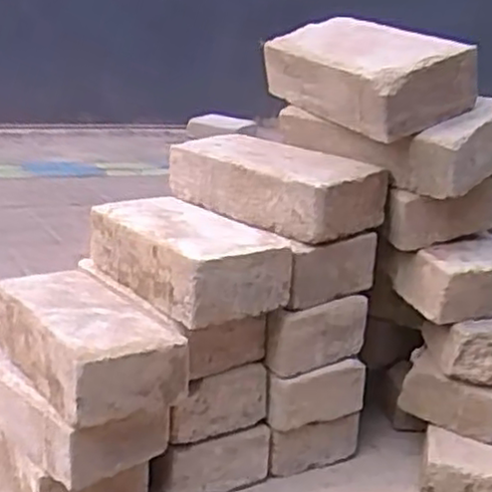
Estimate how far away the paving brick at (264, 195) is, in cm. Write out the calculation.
Edge pixels: (169, 164), (383, 214)
Physical size ≈ 22.8 cm
Apparent size = √((383 - 169)² + (214 - 164)²) = 220 px
Focal length ≈ 720 px
Distance = focal length · physical size / apparent size = 720 · 22.8 / 220 = 74.6 cm
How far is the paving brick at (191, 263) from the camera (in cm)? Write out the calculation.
Edge pixels: (90, 229), (288, 302)
Physical size ≈ 20.6 cm
Apparent size = √((288 - 90)² + (302 - 229)²) = 211 px
Distance = focal length · physical size / apparent size = 720 · 20.6 / 211 = 70.3 cm
